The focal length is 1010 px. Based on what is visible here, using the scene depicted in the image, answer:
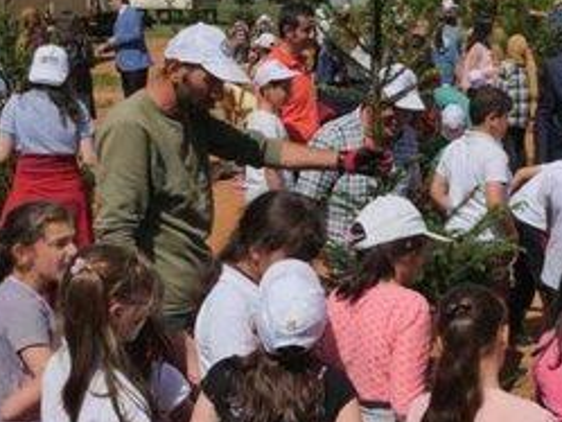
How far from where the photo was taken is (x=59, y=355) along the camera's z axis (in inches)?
113

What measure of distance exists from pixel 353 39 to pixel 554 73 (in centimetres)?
267

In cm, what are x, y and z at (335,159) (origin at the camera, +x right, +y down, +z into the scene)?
(22, -21, 411)

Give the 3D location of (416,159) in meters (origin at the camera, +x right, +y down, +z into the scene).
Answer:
(0.70, -0.27, 5.19)

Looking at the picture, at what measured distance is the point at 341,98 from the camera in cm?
617

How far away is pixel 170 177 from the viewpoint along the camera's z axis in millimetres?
3869

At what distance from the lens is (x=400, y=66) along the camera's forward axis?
4438 mm

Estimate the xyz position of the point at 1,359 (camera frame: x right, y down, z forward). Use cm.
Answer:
(-86, 47, 330)

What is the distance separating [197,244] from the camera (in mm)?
3995

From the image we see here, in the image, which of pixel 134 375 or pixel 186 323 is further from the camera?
pixel 186 323

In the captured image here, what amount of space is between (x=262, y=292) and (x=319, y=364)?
0.84 feet

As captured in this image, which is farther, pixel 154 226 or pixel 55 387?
pixel 154 226

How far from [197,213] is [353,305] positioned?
1.01 m

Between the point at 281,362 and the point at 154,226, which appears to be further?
the point at 154,226

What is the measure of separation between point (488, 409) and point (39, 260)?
5.01 ft

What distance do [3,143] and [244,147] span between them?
8.49ft

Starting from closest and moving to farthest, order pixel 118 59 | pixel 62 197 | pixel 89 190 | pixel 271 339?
1. pixel 271 339
2. pixel 62 197
3. pixel 89 190
4. pixel 118 59

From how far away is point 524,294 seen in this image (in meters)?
6.39

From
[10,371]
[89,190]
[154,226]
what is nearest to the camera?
[10,371]

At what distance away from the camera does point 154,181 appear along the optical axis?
385 cm

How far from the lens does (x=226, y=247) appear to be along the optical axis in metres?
3.34

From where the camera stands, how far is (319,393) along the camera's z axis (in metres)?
2.69

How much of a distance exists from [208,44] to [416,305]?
130cm
